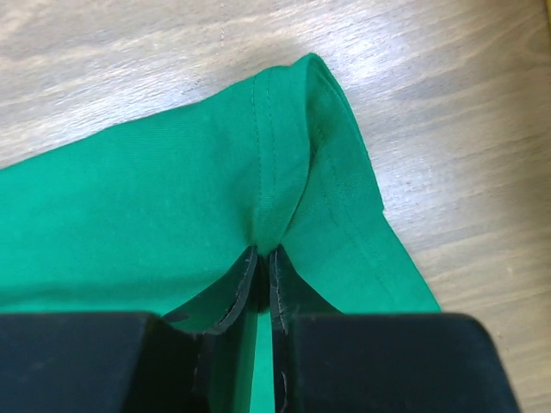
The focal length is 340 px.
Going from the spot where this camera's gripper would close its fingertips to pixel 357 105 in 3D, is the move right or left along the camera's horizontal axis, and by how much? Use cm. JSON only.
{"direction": "right", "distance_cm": 4.1}

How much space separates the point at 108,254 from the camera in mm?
171

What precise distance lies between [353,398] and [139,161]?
0.493 feet

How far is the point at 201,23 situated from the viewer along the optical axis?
140mm

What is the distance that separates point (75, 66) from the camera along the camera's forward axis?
0.478 ft

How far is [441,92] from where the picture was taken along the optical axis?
14.8cm

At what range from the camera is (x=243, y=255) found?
0.127m

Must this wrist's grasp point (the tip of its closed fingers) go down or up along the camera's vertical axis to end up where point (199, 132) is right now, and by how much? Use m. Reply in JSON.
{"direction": "up", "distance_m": 0.053}

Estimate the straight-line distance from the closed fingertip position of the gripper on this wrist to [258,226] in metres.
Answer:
0.018

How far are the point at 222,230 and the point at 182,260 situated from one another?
0.027m

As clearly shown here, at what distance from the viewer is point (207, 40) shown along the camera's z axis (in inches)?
5.59

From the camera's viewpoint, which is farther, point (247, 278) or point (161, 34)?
point (161, 34)

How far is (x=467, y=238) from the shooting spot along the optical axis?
0.561 feet

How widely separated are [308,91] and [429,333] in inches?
5.09

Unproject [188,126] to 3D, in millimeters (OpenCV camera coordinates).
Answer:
(-39, -37, 151)

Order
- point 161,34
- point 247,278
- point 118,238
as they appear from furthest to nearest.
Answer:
1. point 118,238
2. point 161,34
3. point 247,278

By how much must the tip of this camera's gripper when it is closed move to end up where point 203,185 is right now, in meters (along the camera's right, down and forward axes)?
(-0.029, -0.030, 0.009)

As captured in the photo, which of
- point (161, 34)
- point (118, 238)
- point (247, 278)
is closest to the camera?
point (247, 278)

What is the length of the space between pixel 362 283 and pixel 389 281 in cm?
1.4

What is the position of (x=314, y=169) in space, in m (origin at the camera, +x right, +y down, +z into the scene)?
(0.017, -0.018, 0.157)

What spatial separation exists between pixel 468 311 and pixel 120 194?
7.57 inches

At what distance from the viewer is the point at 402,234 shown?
0.560 ft

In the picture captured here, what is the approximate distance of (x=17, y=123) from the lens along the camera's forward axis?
0.505ft

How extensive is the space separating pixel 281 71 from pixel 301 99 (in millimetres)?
14

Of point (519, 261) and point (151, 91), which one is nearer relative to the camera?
point (151, 91)

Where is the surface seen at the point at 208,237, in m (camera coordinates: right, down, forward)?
(-0.034, 0.014, 0.167)
